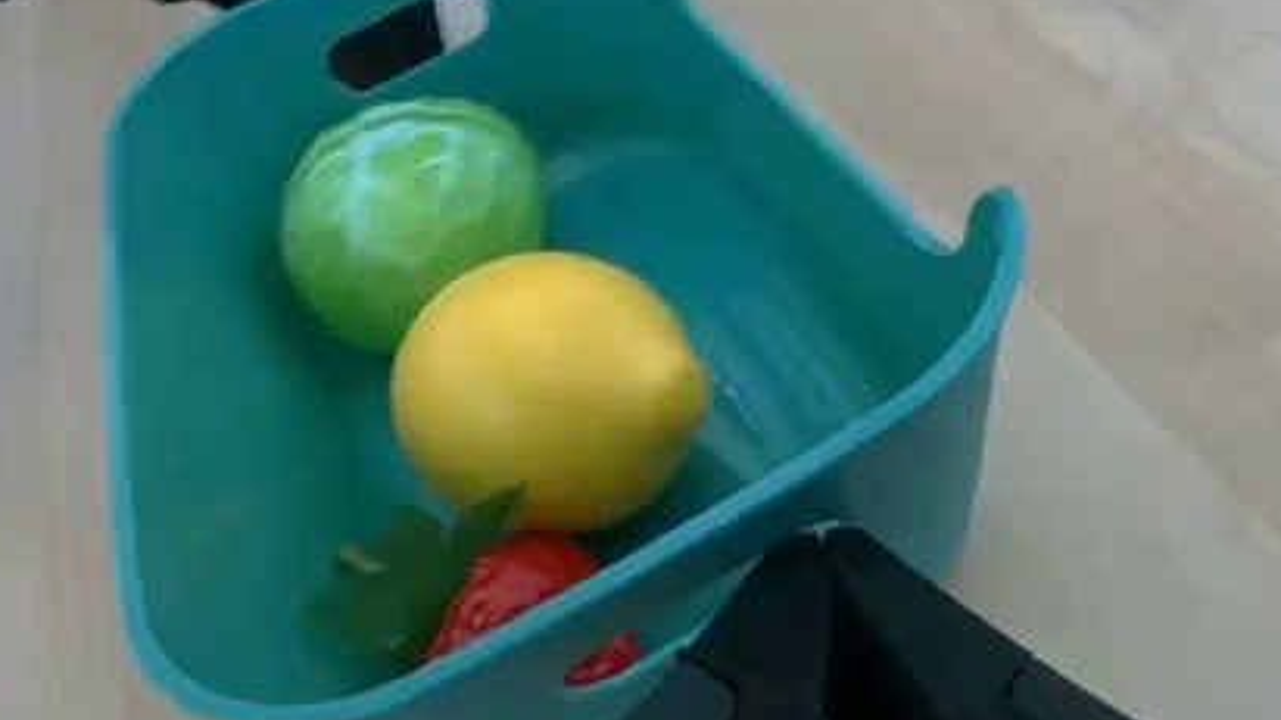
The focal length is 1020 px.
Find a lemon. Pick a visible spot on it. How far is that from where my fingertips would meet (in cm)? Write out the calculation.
Where the fingertips would meet: at (816, 567), depth ≈ 10.9 cm
Lemon: at (550, 391), depth ≈ 14.2 cm
Forward = object depth − fingertip depth = 14.2 − 10.9 = 3.3 cm
Right of the fingertips ≈ -3.4 cm
Down from the fingertips ≈ -1.9 cm
Total distance = √(forward² + right² + down²) = √(3.3² + (-3.4)² + (-1.9)²) = 5.1 cm
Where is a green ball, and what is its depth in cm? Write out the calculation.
Position in the image: (409, 213)
Opposite edges: (294, 285), (520, 128)
Size in the image = √((520 − 294)² + (285 − 128)²) = 275 px
Real size ≈ 4.9 cm
Depth = focal length × real size / size in the image = 1020 × 4.9 / 275 = 18.2 cm
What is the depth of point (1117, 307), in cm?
17.6
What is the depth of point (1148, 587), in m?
0.145
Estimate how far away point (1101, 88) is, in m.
0.210
